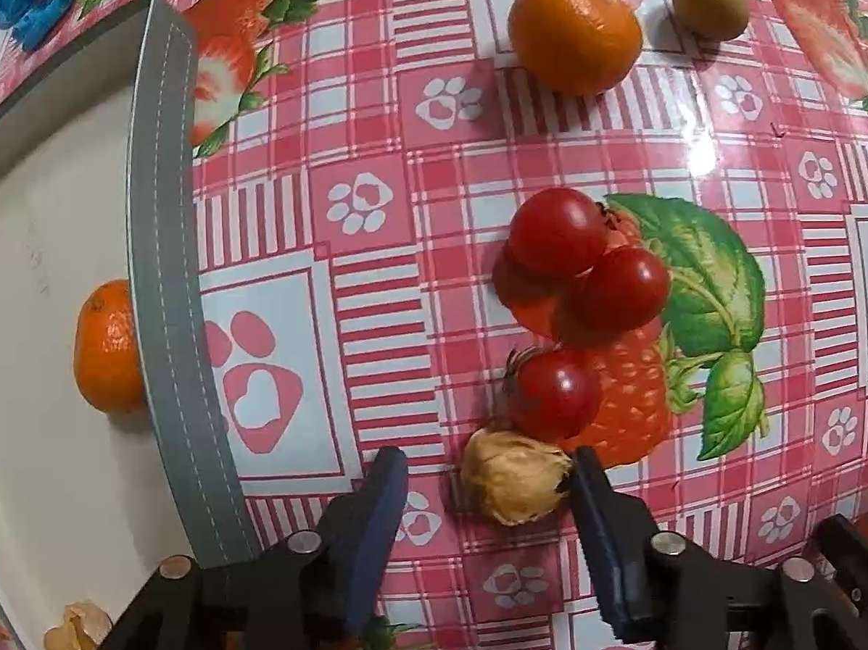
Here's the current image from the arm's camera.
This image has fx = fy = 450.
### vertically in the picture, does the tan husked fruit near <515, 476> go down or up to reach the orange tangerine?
up

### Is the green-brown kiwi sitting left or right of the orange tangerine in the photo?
right

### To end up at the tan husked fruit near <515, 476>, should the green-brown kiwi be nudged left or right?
left

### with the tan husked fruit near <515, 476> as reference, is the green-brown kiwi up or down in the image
up

